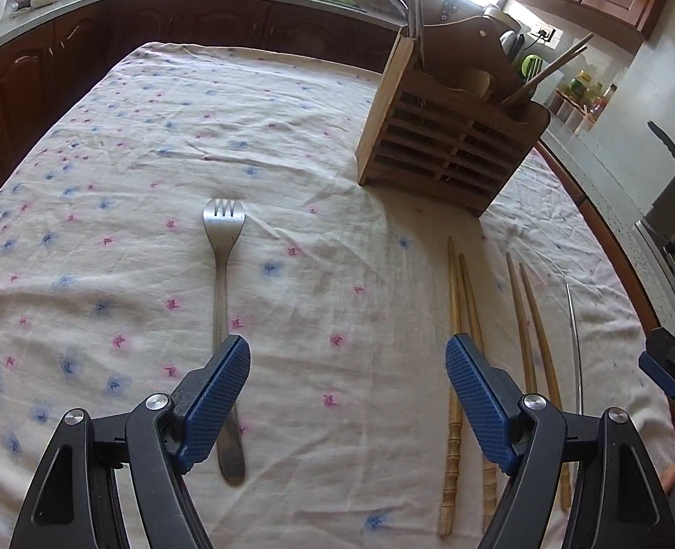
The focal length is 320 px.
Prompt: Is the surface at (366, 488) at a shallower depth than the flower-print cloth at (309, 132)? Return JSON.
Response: {"result": true}

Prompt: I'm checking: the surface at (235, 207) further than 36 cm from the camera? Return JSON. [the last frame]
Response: {"result": false}

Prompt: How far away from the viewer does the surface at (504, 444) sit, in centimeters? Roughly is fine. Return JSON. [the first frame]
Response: {"result_cm": 7}

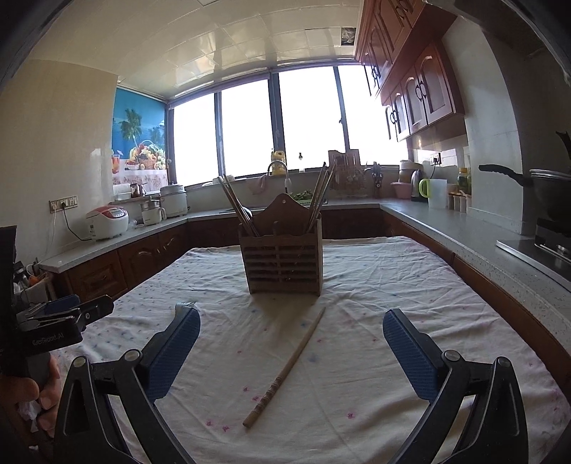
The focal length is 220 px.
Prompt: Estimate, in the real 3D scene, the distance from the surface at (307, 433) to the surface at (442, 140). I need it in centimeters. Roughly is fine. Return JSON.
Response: {"result_cm": 177}

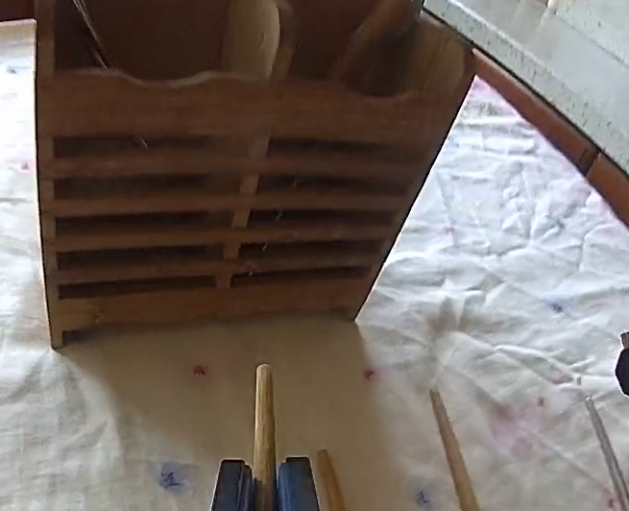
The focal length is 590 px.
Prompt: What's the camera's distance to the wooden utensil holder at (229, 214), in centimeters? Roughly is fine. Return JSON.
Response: {"result_cm": 21}

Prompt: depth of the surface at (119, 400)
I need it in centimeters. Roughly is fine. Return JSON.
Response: {"result_cm": 21}

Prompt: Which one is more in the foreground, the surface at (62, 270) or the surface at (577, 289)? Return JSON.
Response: {"result": "surface at (62, 270)"}

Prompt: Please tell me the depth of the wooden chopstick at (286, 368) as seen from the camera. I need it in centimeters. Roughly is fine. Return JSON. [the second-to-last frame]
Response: {"result_cm": 23}

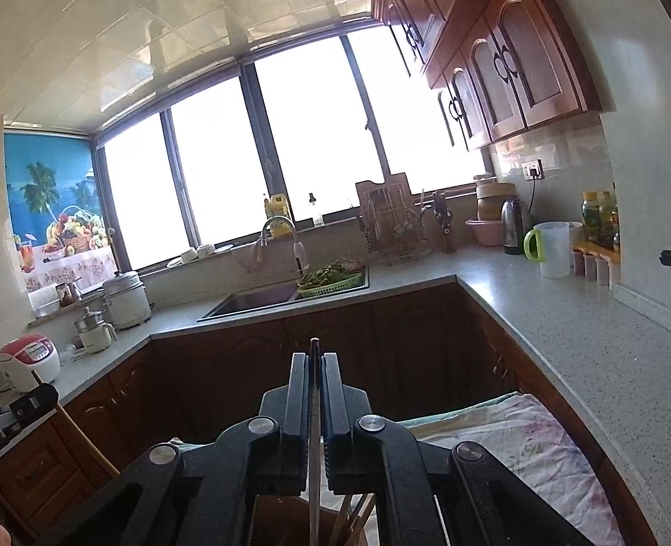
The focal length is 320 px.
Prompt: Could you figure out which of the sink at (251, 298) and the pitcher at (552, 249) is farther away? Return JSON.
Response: {"result": "sink"}

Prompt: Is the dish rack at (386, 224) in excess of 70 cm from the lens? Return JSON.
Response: {"result": true}

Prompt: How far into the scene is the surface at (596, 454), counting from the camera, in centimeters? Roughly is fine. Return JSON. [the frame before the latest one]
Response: {"result_cm": 26}

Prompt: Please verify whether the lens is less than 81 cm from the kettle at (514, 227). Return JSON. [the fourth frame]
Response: {"result": false}

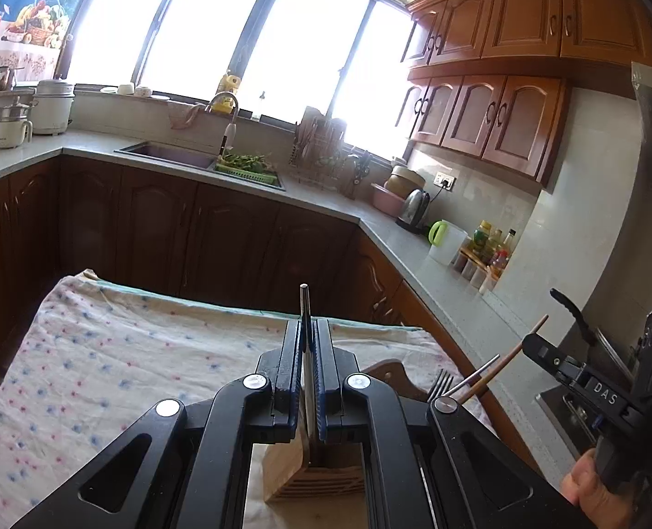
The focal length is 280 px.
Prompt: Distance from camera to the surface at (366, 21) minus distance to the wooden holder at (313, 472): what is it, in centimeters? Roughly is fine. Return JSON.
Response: {"result_cm": 121}

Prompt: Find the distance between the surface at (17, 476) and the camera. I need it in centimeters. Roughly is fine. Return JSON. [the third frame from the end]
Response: {"result_cm": 17}

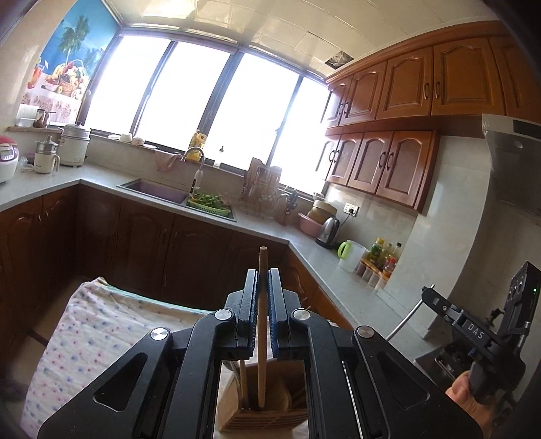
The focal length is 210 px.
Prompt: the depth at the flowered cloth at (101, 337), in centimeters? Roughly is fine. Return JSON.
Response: {"result_cm": 28}

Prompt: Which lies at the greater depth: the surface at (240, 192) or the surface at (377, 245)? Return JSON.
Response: {"result": "surface at (240, 192)"}

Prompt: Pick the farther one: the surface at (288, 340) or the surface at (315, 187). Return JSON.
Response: {"result": "surface at (315, 187)"}

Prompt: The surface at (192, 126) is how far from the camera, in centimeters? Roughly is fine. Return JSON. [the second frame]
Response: {"result_cm": 212}

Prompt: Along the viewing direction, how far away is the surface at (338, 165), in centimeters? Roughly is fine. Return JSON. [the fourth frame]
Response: {"result_cm": 184}

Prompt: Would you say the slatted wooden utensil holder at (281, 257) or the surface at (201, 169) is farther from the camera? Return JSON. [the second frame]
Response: {"result": "surface at (201, 169)"}

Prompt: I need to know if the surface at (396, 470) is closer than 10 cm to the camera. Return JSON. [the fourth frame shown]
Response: {"result": true}

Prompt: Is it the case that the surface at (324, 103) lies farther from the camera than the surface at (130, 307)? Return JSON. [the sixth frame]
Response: {"result": true}

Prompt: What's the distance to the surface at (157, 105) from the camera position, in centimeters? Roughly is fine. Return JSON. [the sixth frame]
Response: {"result_cm": 154}

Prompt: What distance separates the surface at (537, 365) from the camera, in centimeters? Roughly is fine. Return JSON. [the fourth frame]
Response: {"result_cm": 53}

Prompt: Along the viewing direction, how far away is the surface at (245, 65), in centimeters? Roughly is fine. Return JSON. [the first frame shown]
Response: {"result_cm": 39}

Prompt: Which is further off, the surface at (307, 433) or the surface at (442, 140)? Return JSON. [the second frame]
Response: {"result": "surface at (442, 140)"}

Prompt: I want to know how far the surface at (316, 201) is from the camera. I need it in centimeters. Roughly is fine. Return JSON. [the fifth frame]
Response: {"result_cm": 123}

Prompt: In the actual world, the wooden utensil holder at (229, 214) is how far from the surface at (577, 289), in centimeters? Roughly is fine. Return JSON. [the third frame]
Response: {"result_cm": 25}

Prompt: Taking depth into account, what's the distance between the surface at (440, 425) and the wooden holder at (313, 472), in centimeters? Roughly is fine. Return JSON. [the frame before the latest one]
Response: {"result_cm": 17}

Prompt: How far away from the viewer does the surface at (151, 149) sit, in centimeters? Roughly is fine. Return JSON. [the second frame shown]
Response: {"result_cm": 190}

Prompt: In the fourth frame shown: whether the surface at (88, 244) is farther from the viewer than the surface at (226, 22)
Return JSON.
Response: {"result": true}

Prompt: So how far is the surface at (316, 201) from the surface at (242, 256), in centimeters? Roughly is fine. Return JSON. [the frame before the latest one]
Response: {"result_cm": 41}

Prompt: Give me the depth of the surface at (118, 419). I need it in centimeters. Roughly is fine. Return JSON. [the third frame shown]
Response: {"result_cm": 20}

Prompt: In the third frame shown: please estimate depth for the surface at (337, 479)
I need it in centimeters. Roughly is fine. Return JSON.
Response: {"result_cm": 21}

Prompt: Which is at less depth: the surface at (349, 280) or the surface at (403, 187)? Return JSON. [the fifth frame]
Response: {"result": "surface at (349, 280)"}

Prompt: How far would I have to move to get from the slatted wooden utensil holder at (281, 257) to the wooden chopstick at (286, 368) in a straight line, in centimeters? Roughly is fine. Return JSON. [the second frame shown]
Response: {"result_cm": 21}

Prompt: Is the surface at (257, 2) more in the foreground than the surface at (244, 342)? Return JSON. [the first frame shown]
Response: {"result": false}

